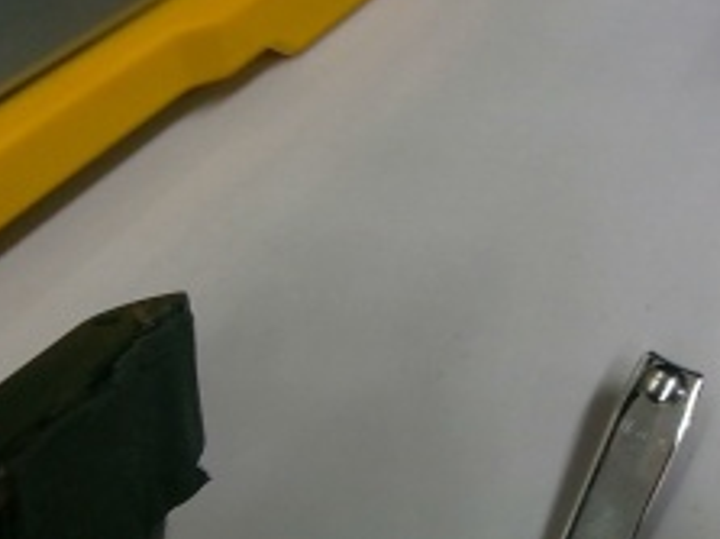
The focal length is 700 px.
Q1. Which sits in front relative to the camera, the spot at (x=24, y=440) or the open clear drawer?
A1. Not in the image.

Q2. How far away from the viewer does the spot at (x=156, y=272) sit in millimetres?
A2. 150

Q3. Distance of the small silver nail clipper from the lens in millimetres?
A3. 105

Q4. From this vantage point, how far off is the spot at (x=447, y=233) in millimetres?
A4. 153

